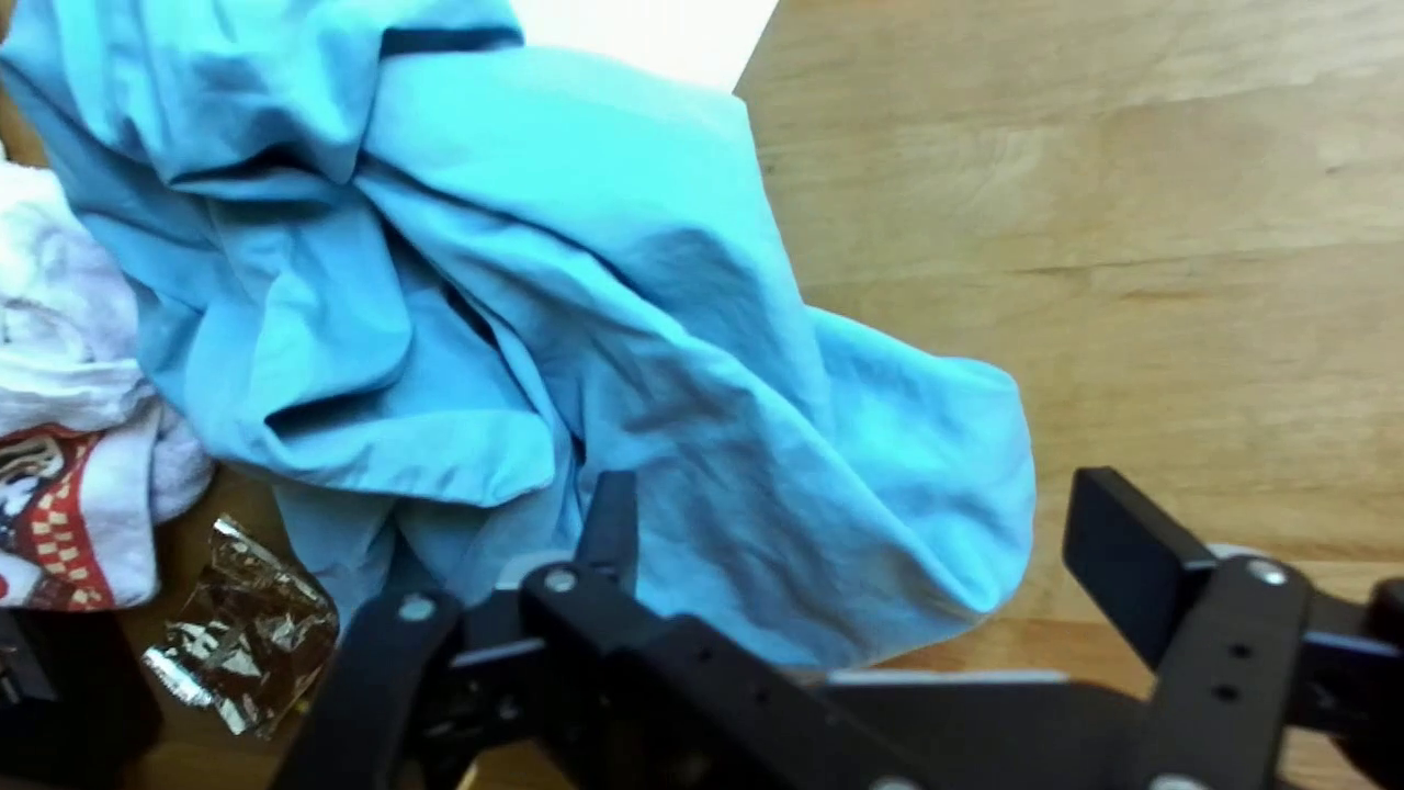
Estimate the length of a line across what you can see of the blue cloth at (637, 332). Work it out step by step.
Actual span: about 30.9 cm
Edge pixels: (133, 287), (991, 365)
Span in pixels = sqrt((991 - 133)^2 + (365 - 287)^2) = 862 px
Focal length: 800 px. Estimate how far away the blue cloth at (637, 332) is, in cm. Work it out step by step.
Distance = focal length * actual span / span in pixels = 800 * 30.9 / 862 = 28.7 cm
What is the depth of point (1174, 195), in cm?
25.0
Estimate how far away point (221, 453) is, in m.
0.235
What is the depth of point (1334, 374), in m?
0.257
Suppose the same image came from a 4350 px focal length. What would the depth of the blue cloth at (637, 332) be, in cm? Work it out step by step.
Distance = focal length * actual span / span in pixels = 4350 * 30.9 / 862 = 155.9 cm
